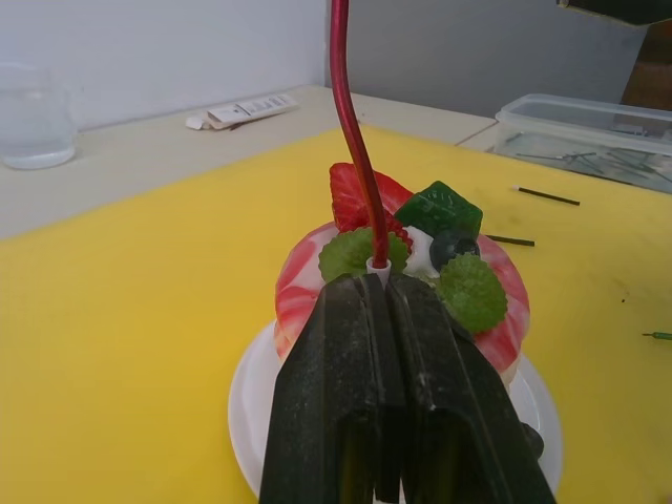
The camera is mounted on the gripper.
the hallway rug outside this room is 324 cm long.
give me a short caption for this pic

a black gripper holding a red stick over a fruit-topped cake on a white plate.

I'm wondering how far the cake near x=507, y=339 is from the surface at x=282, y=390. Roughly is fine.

~0.07 meters

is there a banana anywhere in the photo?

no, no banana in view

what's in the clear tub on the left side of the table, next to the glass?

the clear tub is on the right, with thin sticks or tools in it

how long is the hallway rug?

the hallway rug is 324 cm long.

